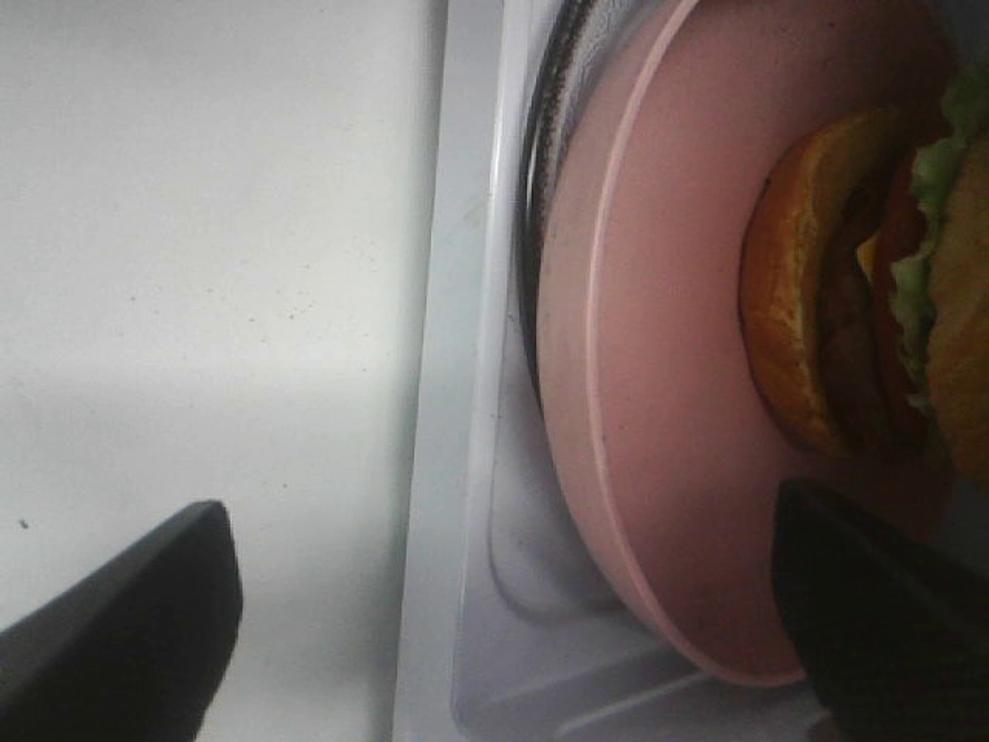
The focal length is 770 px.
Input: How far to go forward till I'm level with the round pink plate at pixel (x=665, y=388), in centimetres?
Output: 9.4 cm
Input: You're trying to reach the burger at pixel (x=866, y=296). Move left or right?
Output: right
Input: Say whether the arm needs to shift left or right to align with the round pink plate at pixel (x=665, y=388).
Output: right
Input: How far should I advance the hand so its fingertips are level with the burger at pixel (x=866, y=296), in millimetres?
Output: 83 mm
